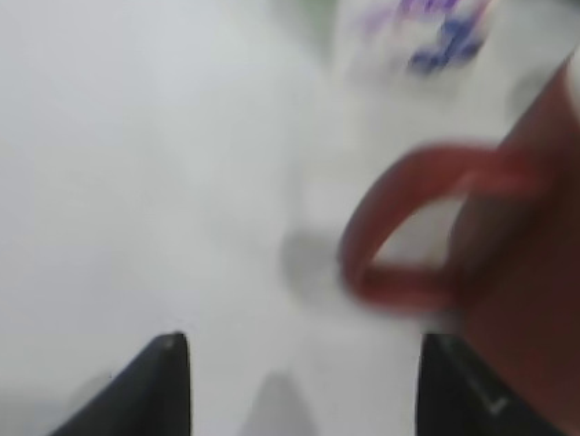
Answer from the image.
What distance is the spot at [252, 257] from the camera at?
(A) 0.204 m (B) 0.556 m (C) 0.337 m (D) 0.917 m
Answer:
A
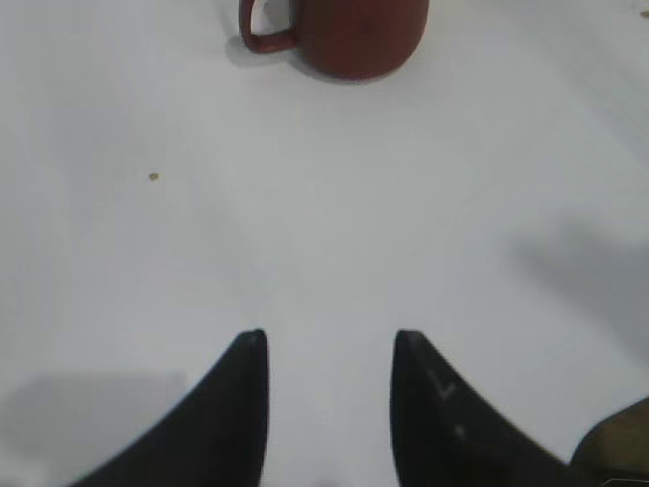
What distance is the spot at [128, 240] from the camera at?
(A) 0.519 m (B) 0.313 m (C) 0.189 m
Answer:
B
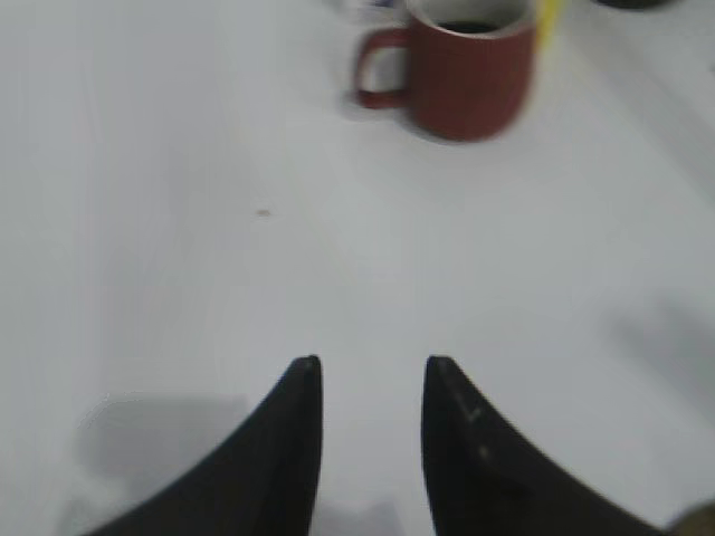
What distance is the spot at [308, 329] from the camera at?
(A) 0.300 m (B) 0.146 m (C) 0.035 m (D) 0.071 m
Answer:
A
